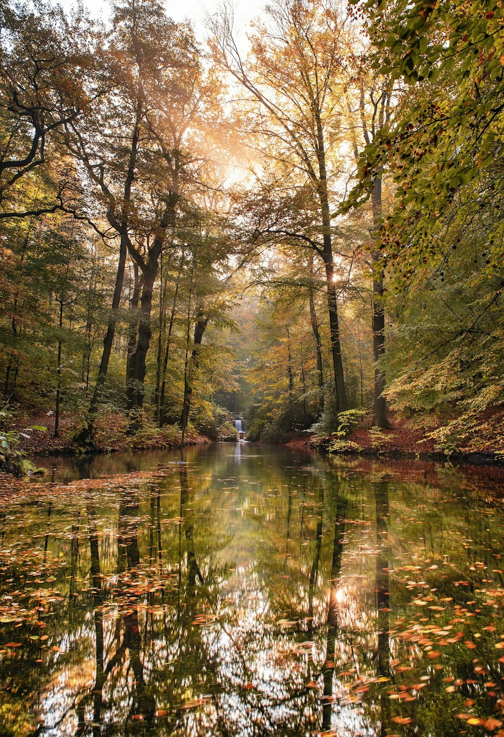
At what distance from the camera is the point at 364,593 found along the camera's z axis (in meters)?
3.13

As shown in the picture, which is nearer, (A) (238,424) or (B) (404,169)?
(B) (404,169)

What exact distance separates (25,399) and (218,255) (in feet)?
35.6

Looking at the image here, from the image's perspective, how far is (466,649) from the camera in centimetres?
227

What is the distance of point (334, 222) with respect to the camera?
1559 cm

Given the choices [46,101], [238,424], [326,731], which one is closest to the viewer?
[326,731]

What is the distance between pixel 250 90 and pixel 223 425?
2167 centimetres

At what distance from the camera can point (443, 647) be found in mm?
2293

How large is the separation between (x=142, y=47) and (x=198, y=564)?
1719 cm

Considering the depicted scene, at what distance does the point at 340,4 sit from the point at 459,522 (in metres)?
16.9

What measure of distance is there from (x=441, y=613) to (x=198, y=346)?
17.7m

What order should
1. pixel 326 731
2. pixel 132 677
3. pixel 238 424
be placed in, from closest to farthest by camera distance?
pixel 326 731, pixel 132 677, pixel 238 424

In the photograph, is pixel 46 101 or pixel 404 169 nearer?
pixel 404 169

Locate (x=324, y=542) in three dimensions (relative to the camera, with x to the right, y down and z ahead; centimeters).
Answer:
(86, 207, 442)

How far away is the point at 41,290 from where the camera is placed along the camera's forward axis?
12672 millimetres

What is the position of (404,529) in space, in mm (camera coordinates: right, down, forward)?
(1940, 2052, 4746)

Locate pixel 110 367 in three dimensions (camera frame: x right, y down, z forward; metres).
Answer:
(-8.63, -0.03, 22.69)

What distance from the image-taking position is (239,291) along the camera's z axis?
14.7 meters

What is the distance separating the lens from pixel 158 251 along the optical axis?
17.3 m

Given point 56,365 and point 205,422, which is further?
point 205,422

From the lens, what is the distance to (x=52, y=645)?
7.84 feet

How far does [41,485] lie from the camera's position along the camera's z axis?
741 cm

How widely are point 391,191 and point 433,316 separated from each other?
9.31 metres
